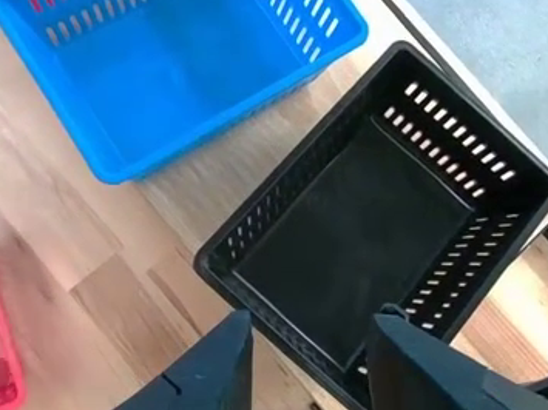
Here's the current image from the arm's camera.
Only counting the approach direction, the black basket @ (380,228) is forward of the fingertip plane by 19.1 centimetres.
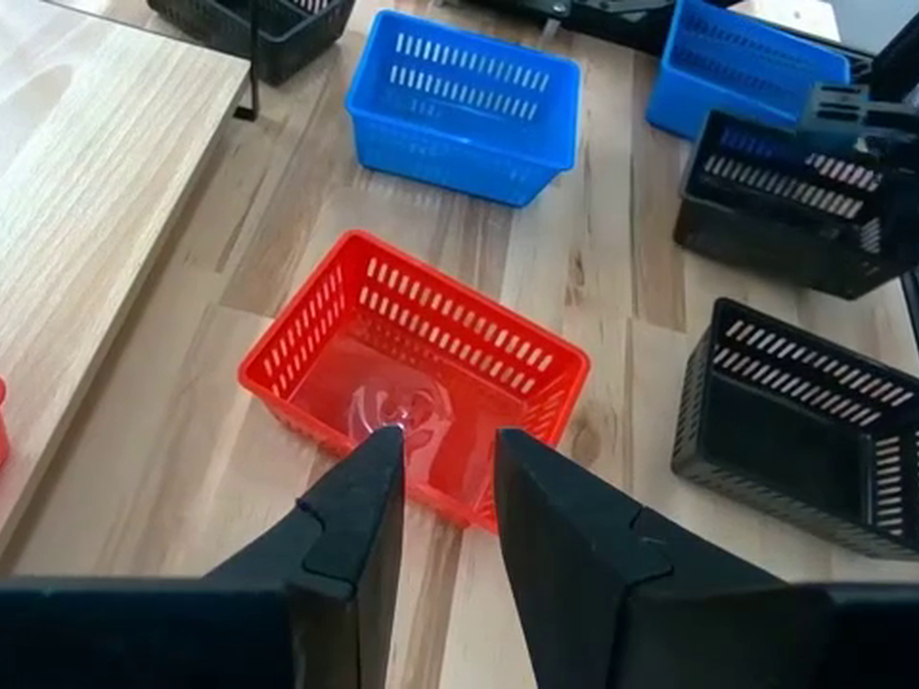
Only counting the approach direction, the red basket @ (416,376) is forward of the fingertip plane by 25.0 centimetres.
